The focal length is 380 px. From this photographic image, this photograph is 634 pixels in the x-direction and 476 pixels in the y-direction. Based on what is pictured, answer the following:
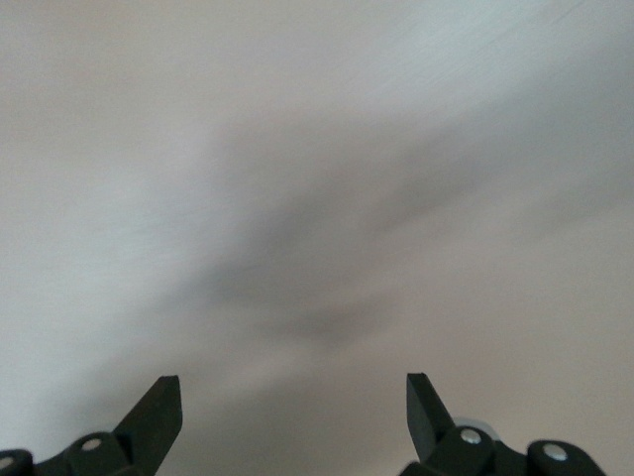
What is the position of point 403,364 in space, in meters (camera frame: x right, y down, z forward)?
(0.062, 0.092, 0.281)

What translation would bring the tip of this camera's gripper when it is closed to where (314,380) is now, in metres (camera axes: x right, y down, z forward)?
(0.007, 0.049, 0.132)

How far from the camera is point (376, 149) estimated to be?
0.764 ft

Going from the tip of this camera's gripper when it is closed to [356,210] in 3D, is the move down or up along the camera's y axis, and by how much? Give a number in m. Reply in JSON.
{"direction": "up", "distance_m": 0.078}

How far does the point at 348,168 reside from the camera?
9.43 inches

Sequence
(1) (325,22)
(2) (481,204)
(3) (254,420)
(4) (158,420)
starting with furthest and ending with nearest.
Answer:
(3) (254,420) > (2) (481,204) > (1) (325,22) > (4) (158,420)

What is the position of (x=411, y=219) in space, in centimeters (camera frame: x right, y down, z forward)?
(5.9, -1.3, 24.4)

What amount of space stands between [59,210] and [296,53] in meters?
0.203

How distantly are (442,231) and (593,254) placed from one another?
93mm

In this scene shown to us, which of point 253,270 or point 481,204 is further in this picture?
point 253,270

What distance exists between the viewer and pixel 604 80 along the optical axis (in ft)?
0.669

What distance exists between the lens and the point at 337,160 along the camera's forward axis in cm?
23.9

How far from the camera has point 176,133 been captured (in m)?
0.247

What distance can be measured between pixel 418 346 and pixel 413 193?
0.367 feet

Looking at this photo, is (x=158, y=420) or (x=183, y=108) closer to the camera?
(x=158, y=420)

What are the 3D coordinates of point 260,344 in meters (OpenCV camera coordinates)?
(-0.045, 0.080, 0.292)

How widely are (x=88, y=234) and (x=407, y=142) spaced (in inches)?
9.21

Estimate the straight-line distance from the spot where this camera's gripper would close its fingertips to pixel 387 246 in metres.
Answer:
0.119

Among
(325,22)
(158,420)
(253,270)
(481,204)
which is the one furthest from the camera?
(253,270)

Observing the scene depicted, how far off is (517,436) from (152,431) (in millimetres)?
275

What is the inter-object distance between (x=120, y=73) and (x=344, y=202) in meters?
0.163

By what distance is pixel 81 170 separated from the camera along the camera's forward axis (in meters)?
0.264

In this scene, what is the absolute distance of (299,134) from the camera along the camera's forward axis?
0.776ft

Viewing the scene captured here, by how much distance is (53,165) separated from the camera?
265 mm

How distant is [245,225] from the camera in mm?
262

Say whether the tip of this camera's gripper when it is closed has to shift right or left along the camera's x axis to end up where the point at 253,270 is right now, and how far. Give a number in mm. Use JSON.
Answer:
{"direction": "left", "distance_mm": 36}

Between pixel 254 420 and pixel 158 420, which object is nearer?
pixel 158 420
